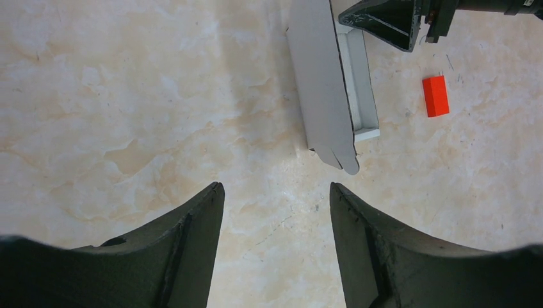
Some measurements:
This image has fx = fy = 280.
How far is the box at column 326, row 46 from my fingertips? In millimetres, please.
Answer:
104 millimetres
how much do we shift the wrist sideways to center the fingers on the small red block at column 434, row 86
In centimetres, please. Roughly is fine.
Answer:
right 20 centimetres
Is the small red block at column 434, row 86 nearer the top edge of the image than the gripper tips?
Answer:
yes
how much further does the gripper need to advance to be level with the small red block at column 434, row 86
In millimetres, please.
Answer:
211 millimetres
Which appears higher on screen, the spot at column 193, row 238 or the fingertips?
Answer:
the fingertips
